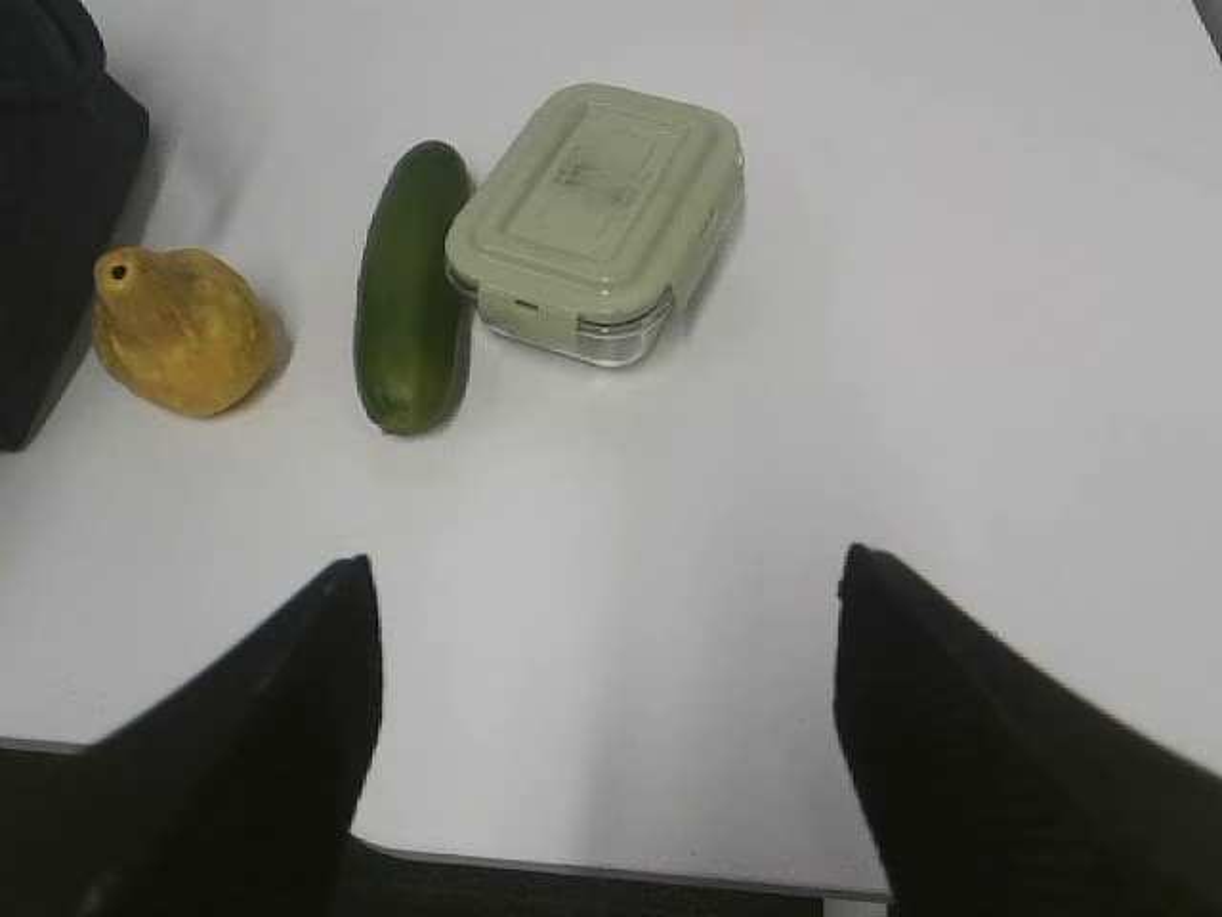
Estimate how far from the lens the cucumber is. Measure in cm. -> Depth: 40.8 centimeters.
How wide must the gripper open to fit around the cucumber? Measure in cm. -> About 4.1 centimeters.
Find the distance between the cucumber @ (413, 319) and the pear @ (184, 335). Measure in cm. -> I'd say 9.2 centimeters.
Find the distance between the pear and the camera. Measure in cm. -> Roughly 38.6 centimeters from the viewpoint.
